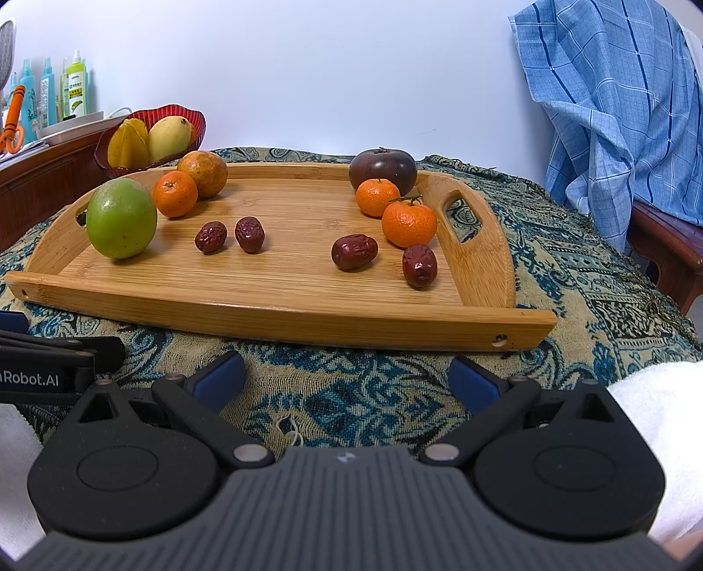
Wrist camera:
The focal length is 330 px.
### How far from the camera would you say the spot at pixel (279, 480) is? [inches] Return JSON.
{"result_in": 1.9}

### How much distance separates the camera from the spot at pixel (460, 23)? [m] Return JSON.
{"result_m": 0.517}

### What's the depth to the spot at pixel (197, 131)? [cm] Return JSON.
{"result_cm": 49.9}

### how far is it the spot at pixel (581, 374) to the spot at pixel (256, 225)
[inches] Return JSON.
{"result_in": 9.0}

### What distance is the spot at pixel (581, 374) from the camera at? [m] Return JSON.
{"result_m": 0.148}

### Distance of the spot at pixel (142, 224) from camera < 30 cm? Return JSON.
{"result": true}

